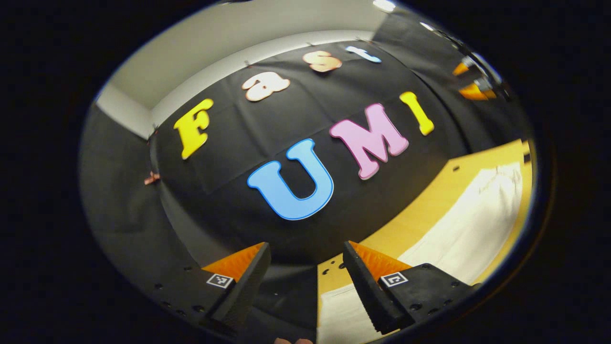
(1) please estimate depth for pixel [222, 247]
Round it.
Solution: 23 inches
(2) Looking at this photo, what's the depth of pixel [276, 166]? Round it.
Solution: 24 inches
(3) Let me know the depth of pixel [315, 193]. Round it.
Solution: 24 inches
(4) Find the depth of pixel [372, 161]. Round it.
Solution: 25 inches
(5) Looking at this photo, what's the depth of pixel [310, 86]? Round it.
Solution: 26 inches
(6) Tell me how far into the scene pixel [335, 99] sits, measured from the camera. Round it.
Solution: 26 inches
